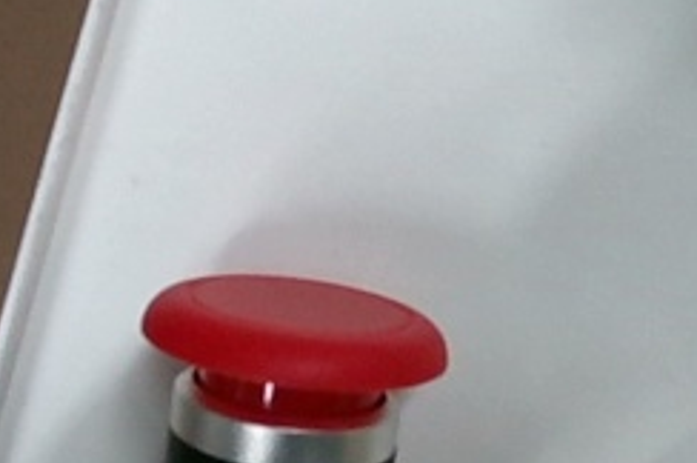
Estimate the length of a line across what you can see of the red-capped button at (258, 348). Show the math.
Actual size ≈ 3.5 cm
Edges: (154, 342), (447, 359)
Apparent size = sqrt((447 - 154)^2 + (359 - 342)^2) = 293 px
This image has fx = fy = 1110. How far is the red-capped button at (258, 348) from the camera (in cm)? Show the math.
Depth = focal length * actual size / apparent size = 1110 * 3.5 / 293 = 13.3 cm
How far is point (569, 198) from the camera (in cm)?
16.2
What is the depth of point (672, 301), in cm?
16.5
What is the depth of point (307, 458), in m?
0.132
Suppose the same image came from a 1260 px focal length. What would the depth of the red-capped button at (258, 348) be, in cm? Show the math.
Depth = focal length * actual size / apparent size = 1260 * 3.5 / 293 = 15.1 cm
